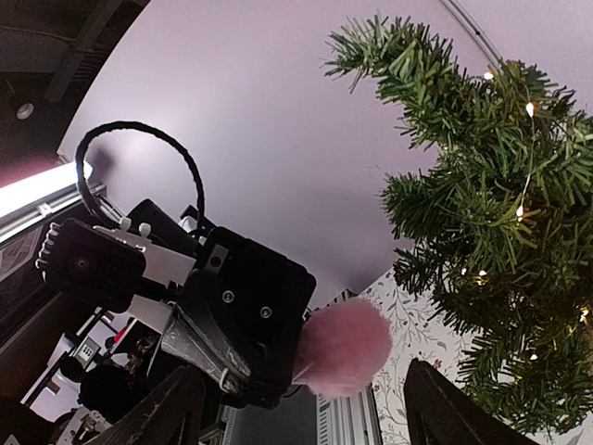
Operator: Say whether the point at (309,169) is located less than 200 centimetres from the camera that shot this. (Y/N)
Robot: Y.
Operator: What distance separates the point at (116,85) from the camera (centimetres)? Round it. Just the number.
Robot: 69
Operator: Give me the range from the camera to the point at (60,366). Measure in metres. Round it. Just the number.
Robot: 2.31
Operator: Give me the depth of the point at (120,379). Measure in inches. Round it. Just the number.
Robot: 96
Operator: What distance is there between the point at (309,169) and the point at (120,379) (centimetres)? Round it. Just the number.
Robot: 292
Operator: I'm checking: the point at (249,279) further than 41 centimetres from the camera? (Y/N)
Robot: N.
